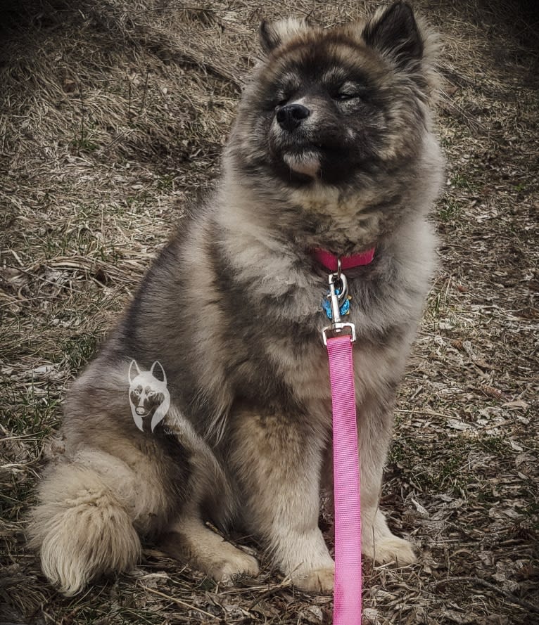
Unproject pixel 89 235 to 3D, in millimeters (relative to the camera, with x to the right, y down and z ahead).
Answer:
(-1469, -630, 4703)

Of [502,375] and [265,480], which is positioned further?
[502,375]

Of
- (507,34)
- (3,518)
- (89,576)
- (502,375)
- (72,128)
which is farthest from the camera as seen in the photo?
(507,34)

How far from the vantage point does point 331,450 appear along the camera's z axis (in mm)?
2586

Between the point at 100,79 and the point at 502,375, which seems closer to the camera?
the point at 502,375

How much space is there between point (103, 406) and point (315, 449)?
3.07 feet

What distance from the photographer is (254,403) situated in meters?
2.33

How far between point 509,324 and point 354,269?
102 inches

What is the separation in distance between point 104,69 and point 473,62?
498cm

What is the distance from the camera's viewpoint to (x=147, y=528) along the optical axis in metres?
2.37

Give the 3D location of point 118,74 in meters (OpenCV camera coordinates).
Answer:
(-1.57, -2.48, 6.00)

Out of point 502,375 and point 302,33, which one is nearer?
point 302,33

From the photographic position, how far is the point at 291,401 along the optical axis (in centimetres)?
227

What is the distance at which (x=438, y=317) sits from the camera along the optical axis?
4488 mm

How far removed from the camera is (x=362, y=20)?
102 inches

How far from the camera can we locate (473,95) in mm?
7402

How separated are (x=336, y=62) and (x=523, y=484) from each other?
2.19 metres

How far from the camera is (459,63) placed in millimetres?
7887

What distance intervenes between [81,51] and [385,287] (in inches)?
201

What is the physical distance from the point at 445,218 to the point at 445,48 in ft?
11.8

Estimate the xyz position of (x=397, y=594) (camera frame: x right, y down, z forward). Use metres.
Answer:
(0.51, 1.11, 2.27)

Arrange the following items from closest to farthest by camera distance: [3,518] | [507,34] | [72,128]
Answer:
1. [3,518]
2. [72,128]
3. [507,34]

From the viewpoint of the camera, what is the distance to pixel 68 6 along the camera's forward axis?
6.21 metres
